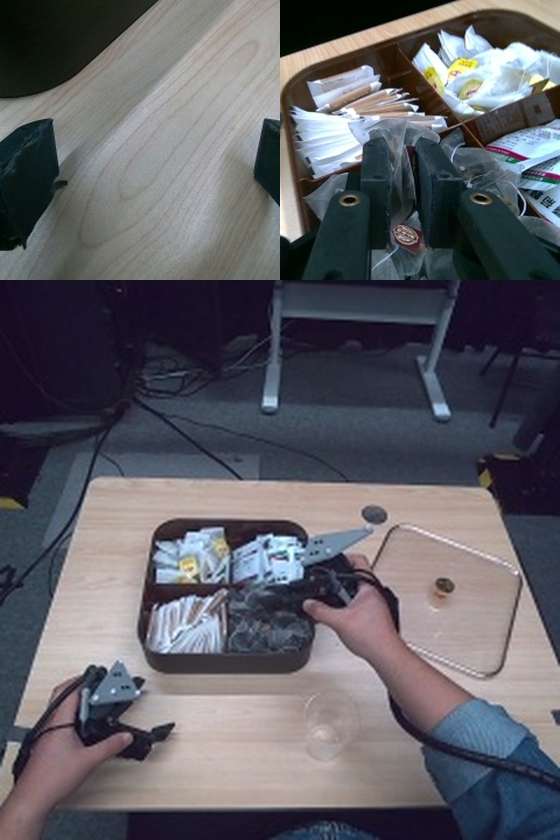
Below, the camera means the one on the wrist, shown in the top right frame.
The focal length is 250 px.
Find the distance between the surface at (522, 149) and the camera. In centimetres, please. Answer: Approx. 19.7 cm.
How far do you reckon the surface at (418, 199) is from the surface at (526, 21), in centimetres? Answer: Approx. 24.6 cm.
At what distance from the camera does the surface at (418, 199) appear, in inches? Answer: Approx. 3.7 in.
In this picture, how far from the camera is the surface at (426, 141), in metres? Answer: Approx. 0.100 m.
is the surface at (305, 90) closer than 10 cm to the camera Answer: No.
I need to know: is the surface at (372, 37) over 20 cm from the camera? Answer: Yes.
